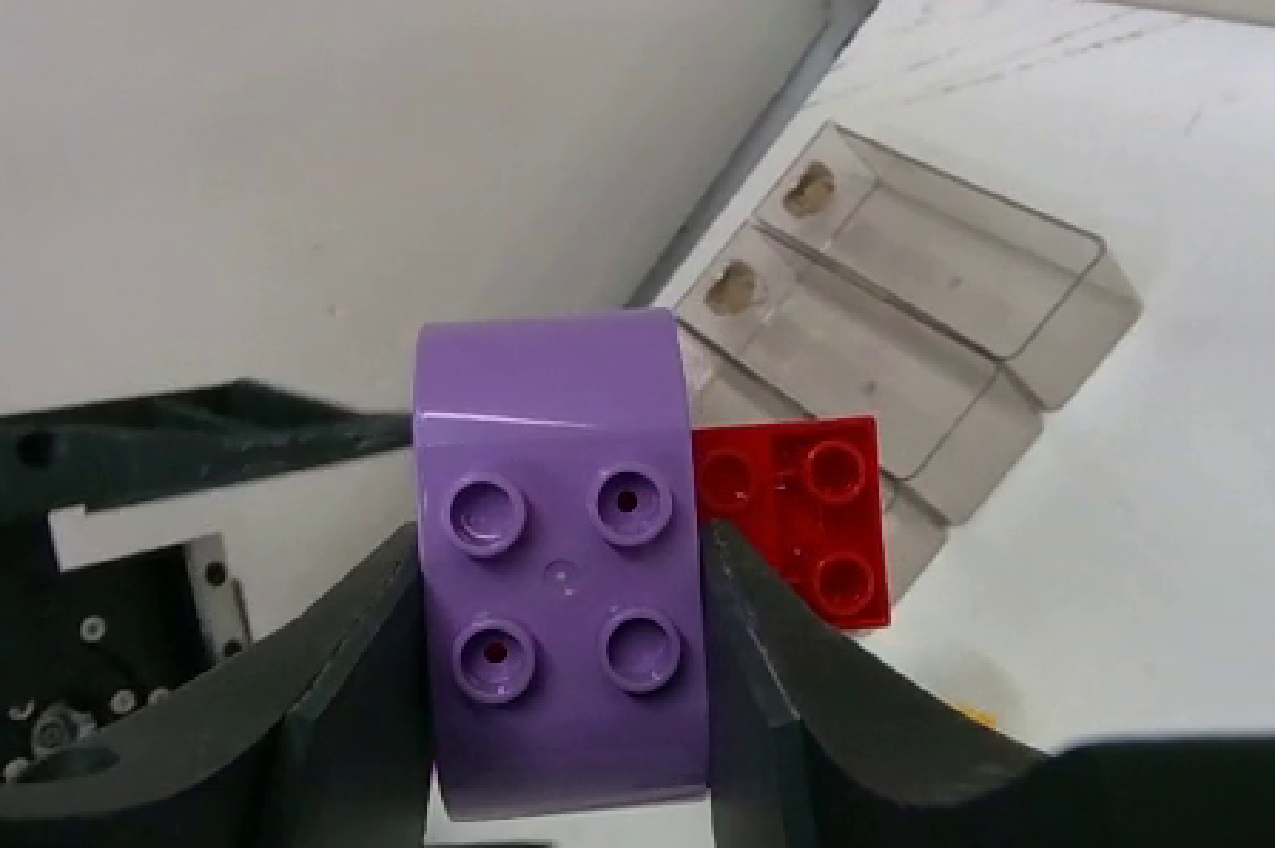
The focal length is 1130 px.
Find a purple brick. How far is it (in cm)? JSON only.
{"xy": [547, 419], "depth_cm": 13.0}
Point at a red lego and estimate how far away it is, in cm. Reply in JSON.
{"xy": [795, 482], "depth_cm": 15.1}
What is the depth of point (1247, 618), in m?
0.484
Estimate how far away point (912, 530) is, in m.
0.590
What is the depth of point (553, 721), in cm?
12.8
